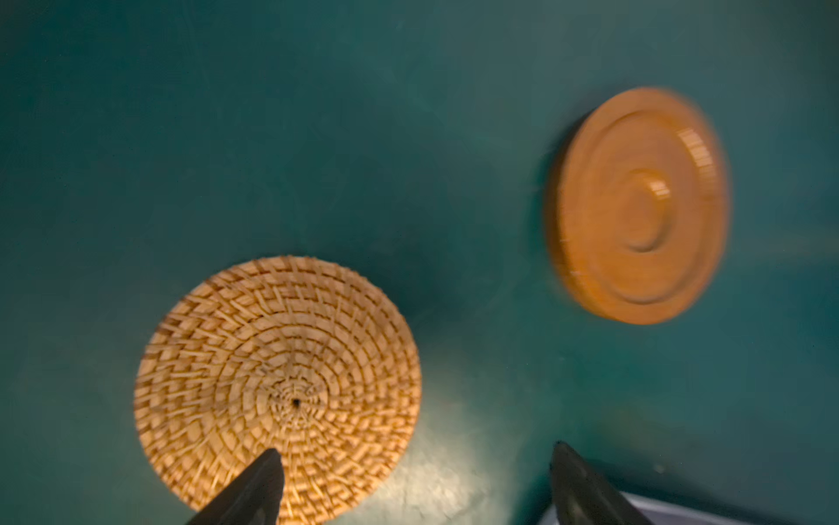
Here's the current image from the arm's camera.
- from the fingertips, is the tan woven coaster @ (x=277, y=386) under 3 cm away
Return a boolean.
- False
